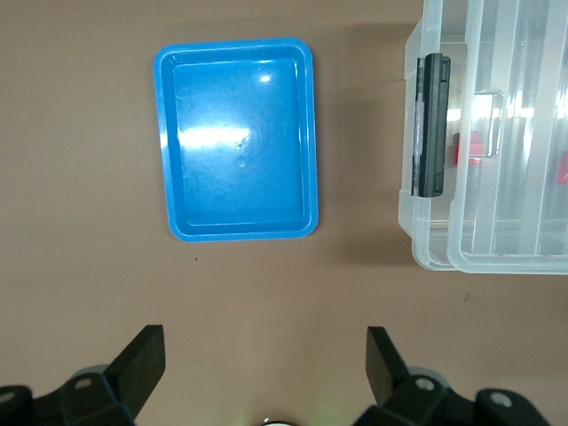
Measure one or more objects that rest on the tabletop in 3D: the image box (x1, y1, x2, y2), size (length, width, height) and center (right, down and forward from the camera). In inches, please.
blue plastic tray: [154, 38, 319, 241]; [12.9, 10.3, 1.1]; [-3.1, -4.7, 23.6] in

